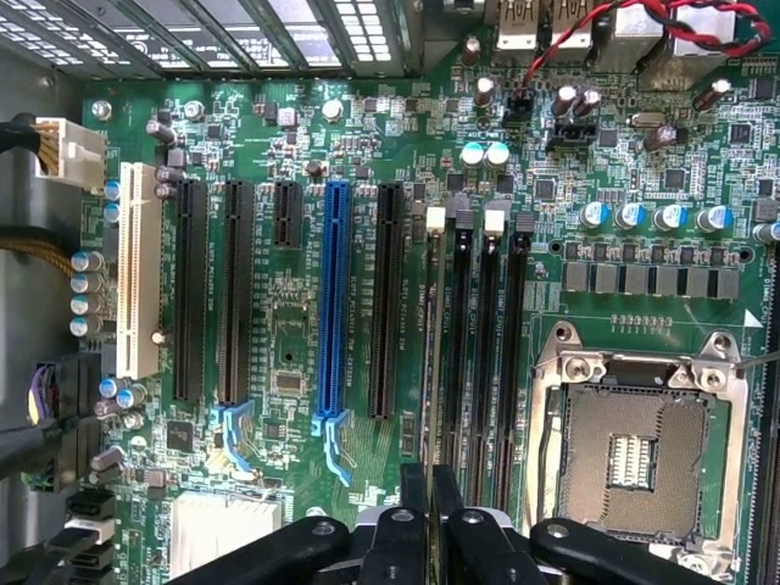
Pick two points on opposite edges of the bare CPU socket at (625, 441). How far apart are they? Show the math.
Physical size ≈ 7.7 cm
Edge pixels: (529, 434), (742, 450)
Size in pixels = sqrt((742 - 529)^2 + (450 - 434)^2) = 214 px
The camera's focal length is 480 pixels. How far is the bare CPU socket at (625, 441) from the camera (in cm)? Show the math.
Distance = focal length * physical size / size in pixels = 480 * 7.7 / 214 = 17.3 cm
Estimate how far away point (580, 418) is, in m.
0.182
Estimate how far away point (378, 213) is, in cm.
18.2
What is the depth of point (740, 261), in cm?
17.3
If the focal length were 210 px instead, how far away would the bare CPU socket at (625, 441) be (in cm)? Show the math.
Distance = focal length * physical size / size in pixels = 210 * 7.7 / 214 = 7.6 cm
